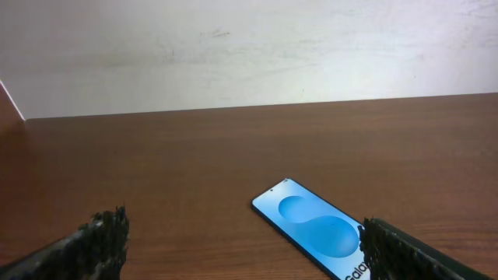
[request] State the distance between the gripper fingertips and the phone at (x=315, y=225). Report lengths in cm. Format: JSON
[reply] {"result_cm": 22.3}
